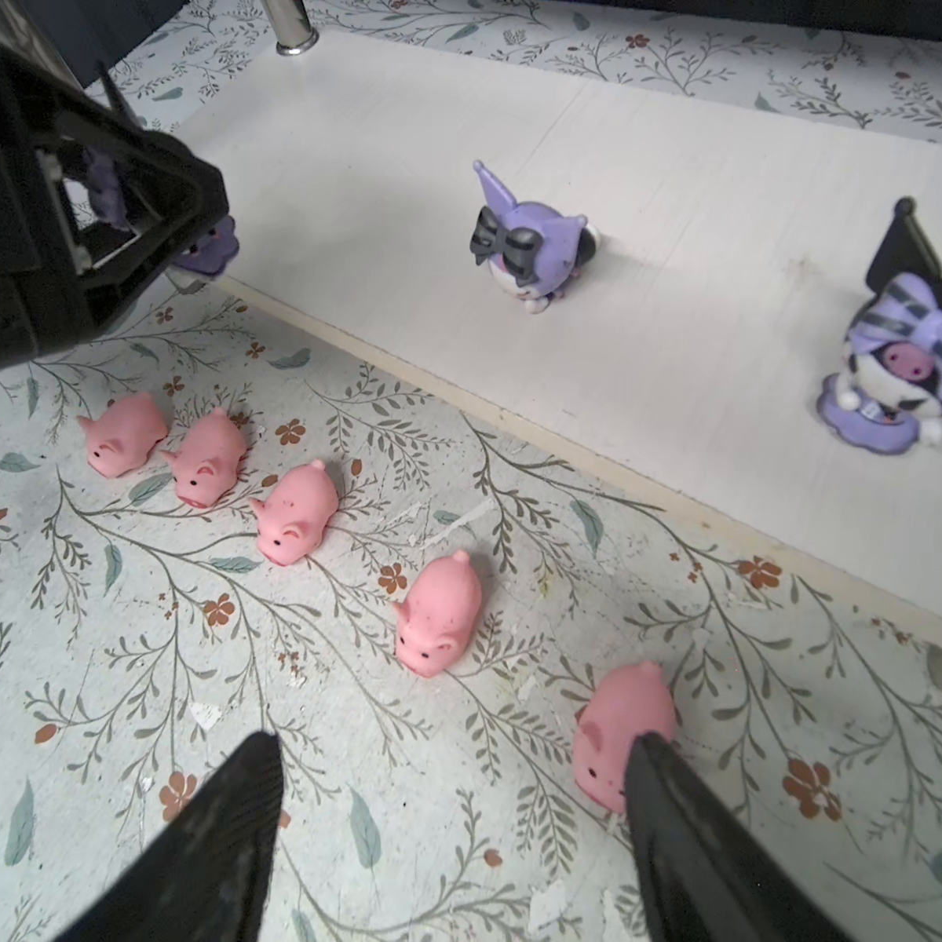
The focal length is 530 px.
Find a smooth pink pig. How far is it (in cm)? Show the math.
Position in the image: (207, 459)
Endpoints: (186, 436), (231, 486)
Apparent size = sqrt((231 - 186)^2 + (486 - 436)^2) = 67 px
Real size ≈ 3.3 cm
Depth = focal length * real size / apparent size = 530 * 3.3 / 67 = 26.1 cm
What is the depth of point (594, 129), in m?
0.27
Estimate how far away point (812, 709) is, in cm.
20.1
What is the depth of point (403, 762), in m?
0.22
